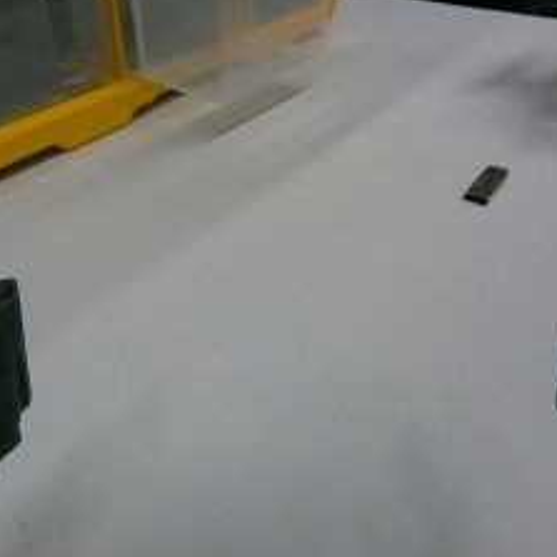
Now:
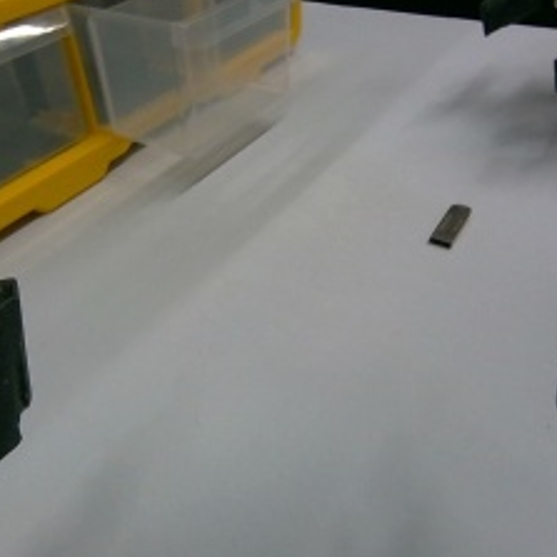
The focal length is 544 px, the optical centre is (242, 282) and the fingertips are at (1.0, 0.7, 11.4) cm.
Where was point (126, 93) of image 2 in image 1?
[158, 44]
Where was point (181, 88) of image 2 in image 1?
[217, 44]
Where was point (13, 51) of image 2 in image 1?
out of view
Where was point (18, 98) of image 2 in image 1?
[48, 40]
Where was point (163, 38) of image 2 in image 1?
out of view
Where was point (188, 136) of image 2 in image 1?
[221, 89]
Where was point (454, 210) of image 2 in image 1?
[490, 171]
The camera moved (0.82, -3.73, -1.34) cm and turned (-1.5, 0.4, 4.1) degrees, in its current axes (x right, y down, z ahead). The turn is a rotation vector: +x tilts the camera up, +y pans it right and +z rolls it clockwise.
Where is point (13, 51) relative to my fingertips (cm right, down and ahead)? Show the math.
Match in image 1: out of view, so can't triangulate
Depth by eye ≈ 28.6 cm
Right of the camera ≈ -12.1 cm
Down from the camera ≈ -12.3 cm
Offset = (right, down, depth) - fingertips = (-12.1, -12.3, 28.6) - (1.0, 0.7, 11.4) = (-13.1, -13.0, 17.2) cm
Between the fingers? no
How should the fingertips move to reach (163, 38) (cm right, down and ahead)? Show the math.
Match in image 1: out of view, so can't triangulate
Depth by eye ≈ 28.5 cm
Right of the camera = (x - centre x) × depth / focal length = (163 - 242) × 28.5 / 544 = -4.1 cm
Down from the camera = (y - centre y) × depth / focal length = (38 - 282) × 28.5 / 544 = -12.8 cm
Offset = (right, down, depth) - fingertips = (-4.1, -12.8, 28.5) - (1.0, 0.7, 11.4) = (-5.1, -13.5, 17.1) cm
Between the fingers? no
